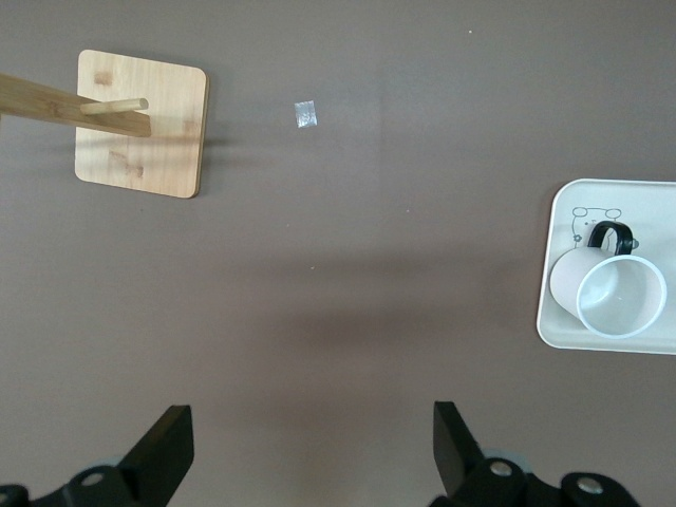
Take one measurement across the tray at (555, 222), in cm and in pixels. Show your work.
Real span ≈ 22.2 cm
Opposite edges: (605, 349), (611, 179)
Apparent span = sqrt((611 - 605)^2 + (349 - 179)^2) = 170 px
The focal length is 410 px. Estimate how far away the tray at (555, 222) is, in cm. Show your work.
Depth = focal length * real span / apparent span = 410 * 22.2 / 170 = 53.5 cm
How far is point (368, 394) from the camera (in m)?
0.57
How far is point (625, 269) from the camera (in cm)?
49.2
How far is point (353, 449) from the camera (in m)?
0.59
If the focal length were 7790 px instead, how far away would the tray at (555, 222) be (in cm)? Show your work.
Depth = focal length * real span / apparent span = 7790 * 22.2 / 170 = 1017.3 cm
